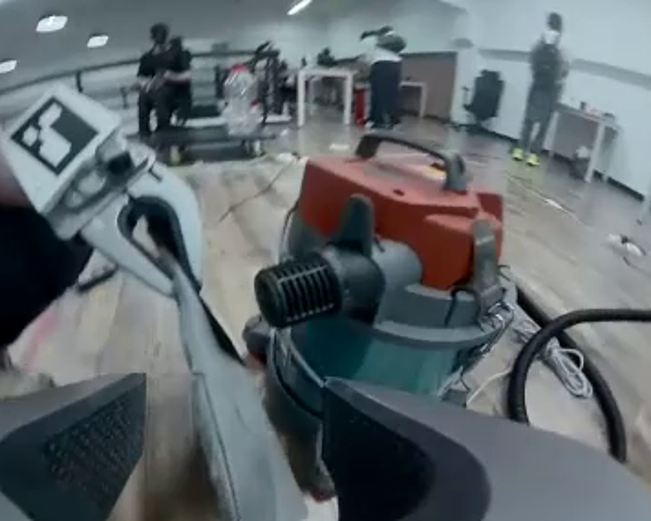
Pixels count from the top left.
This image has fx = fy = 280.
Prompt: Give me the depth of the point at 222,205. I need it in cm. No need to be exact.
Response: 130cm

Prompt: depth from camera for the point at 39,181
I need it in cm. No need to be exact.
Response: 13cm

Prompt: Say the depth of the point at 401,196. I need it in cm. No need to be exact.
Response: 26cm

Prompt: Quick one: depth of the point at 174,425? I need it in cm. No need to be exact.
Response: 44cm

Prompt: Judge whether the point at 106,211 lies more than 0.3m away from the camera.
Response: no

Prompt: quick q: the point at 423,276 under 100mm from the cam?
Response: no

